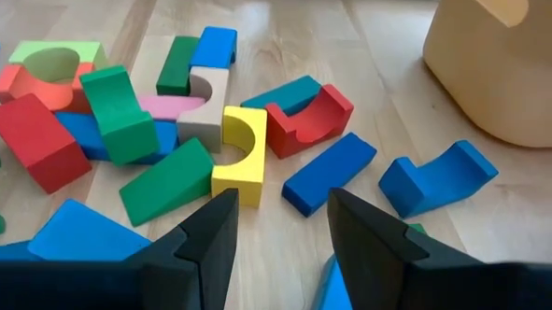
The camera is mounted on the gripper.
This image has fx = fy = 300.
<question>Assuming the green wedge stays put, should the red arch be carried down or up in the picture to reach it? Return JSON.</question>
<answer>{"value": "down"}</answer>
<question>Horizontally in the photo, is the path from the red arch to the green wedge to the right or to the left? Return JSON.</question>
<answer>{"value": "left"}</answer>
